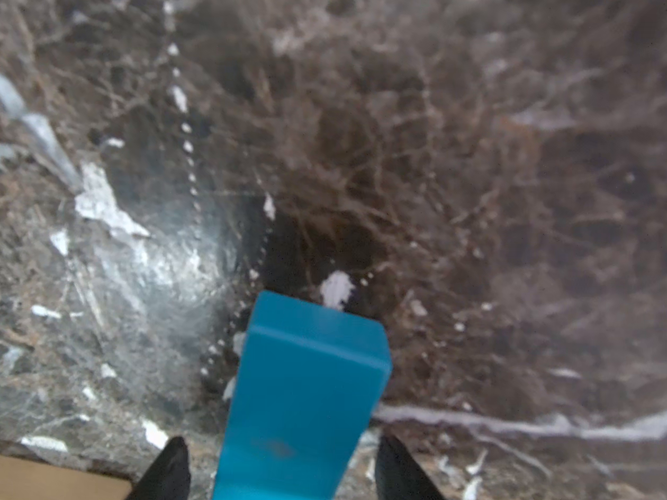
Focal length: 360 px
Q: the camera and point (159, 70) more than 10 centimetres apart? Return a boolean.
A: false
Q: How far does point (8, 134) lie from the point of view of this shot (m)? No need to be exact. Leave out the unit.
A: 0.07
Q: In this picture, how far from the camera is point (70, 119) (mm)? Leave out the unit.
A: 66
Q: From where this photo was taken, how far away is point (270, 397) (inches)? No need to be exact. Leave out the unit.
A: 3
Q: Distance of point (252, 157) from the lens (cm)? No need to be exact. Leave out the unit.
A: 7
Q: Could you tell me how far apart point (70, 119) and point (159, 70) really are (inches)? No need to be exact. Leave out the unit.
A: 1
